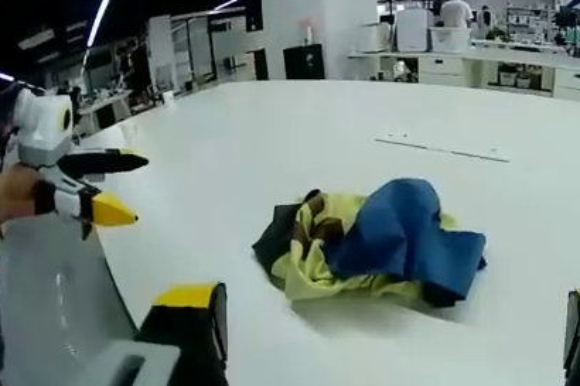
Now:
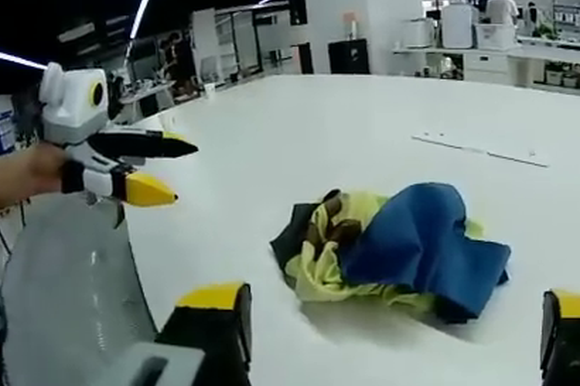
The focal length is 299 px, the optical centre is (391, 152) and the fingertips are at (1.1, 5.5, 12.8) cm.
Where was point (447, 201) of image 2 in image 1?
[425, 195]
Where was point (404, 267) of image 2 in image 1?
[391, 258]
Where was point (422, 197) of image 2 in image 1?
[402, 192]
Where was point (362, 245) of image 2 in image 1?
[348, 241]
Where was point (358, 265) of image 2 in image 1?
[346, 259]
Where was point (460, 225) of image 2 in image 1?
[436, 218]
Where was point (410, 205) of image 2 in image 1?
[392, 200]
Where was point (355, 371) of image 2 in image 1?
[349, 362]
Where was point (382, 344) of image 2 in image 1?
[374, 333]
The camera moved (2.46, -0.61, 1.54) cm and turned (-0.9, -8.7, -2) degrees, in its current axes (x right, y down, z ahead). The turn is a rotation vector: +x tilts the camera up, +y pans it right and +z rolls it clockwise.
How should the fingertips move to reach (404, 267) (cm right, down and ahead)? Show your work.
Same point in image 1: (391, 258)
Lens distortion: small
Without the rotation = (391, 258) rotated by (0.9, 8.7, 2) degrees = (433, 255)
Shift in x = 433 - 404 = 29 px
Pixels from centre = 433 - 391 = 42 px
Depth = (focal length · move right - pixels from centre · move ahead) / shift = (299 · 2.46 - 42 · 1.54) / 29 = (735.54 - 64.68) / 29 = 670.86 / 29 = 23.1 cm
Right of the camera ≈ 1.1 cm
Down from the camera ≈ 9.3 cm
From the fingertips = (right, down, depth) - fingertips = (1.1, 9.3, 23.1) - (1.1, 5.5, 12.8) = (0.0, 3.8, 10.3) cm
Between the fingers? no
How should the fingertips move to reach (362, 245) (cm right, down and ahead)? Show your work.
Same point in image 1: (348, 241)
Lens distortion: small
Without the rotation = (348, 241) rotated by (0.9, 8.7, 2) degrees = (391, 234)
Shift in x = 391 - 362 = 29 px
Pixels from centre = 391 - 391 = 0 px
Depth = (focal length · move right - pixels from centre · move ahead) / shift = (299 · 2.46 - 0 · 1.54) / 29 = (735.54 - 0) / 29 = 735.54 / 29 = 25.4 cm
Right of the camera ≈ -2.5 cm
Down from the camera ≈ 8.2 cm
From the fingertips = (right, down, depth) - fingertips = (-2.5, 8.2, 25.4) - (1.1, 5.5, 12.8) = (-3.6, 2.7, 12.6) cm
Between the fingers? no
